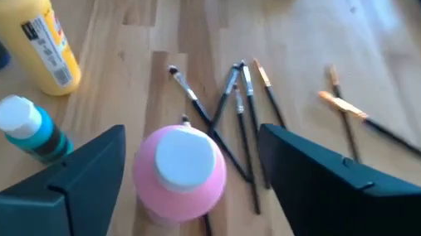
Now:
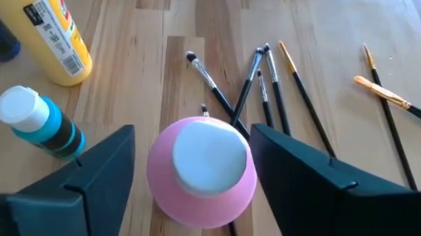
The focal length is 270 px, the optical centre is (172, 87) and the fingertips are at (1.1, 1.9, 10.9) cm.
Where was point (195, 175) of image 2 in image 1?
[175, 174]
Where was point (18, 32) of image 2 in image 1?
[12, 45]
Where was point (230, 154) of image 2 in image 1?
[203, 156]
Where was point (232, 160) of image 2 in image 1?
[204, 161]
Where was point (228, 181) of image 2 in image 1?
[201, 178]
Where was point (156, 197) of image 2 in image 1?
[140, 194]
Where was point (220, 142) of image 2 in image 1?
[196, 146]
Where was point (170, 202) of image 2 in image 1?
[152, 197]
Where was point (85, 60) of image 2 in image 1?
[74, 72]
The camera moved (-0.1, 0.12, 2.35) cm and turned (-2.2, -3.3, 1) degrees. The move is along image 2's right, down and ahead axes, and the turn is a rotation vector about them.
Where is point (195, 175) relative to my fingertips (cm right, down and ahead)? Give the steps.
Same point in image 1: (175, 174)
Lens distortion: small, but the point shifts too little to triangulate reliably
Estimated depth ≈ 9.2 cm
Right of the camera = (x - centre x) * depth / focal length = (195 - 172) * 9.2 / 270 = 0.8 cm
Down from the camera = (y - centre y) * depth / focal length = (175 - 87) * 9.2 / 270 = 3.0 cm
From the fingertips = (right, down, depth) - fingertips = (0.8, 3.0, 9.2) - (1.1, 1.9, 10.9) = (-0.3, 1.1, -1.7) cm
Is that point where the fingertips would close? yes
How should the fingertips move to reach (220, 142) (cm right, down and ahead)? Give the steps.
Same point in image 1: (196, 146)
Lens distortion: small
With the camera's turn undone = (196, 146) rotated by (2.2, 3.3, -1) degrees = (212, 135)
Shift in x = 212 - 220 = -8 px, too small to triangulate
Estimated depth ≈ 9.6 cm
Right of the camera = (x - centre x) * depth / focal length = (220 - 172) * 9.6 / 270 = 1.7 cm
Down from the camera = (y - centre y) * depth / focal length = (142 - 87) * 9.6 / 270 = 2.0 cm
From the fingertips = (right, down, depth) - fingertips = (1.7, 2.0, 9.6) - (1.1, 1.9, 10.9) = (0.6, 0.1, -1.3) cm
Is that point where the fingertips would close? yes
